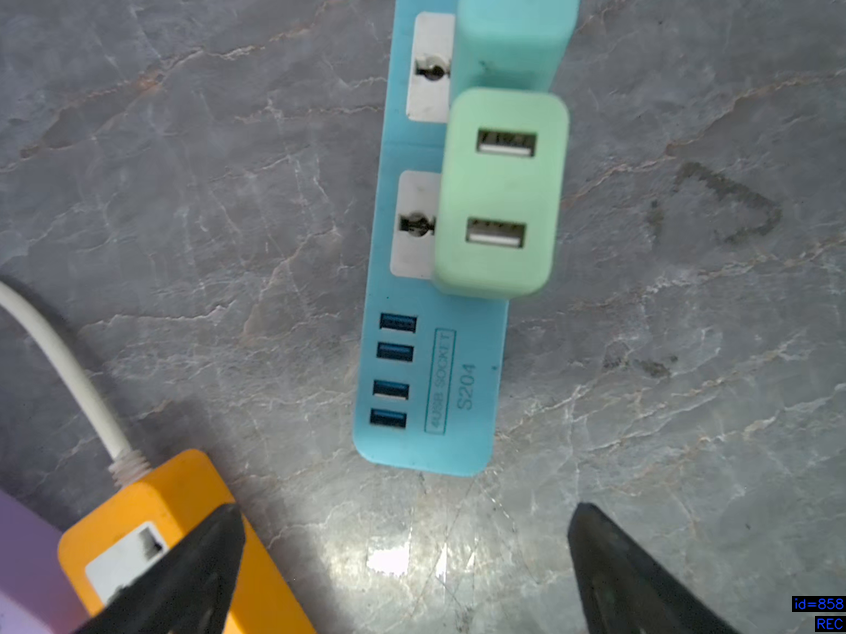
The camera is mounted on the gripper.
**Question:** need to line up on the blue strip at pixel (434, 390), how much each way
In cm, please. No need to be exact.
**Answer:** right by 1, up by 1

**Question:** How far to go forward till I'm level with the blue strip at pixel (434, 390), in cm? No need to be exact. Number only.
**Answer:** 4

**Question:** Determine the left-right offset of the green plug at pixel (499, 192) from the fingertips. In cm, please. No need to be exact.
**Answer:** right by 2

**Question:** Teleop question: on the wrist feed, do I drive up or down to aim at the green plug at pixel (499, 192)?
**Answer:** up

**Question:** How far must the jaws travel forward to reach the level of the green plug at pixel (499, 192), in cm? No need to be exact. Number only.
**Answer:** 2

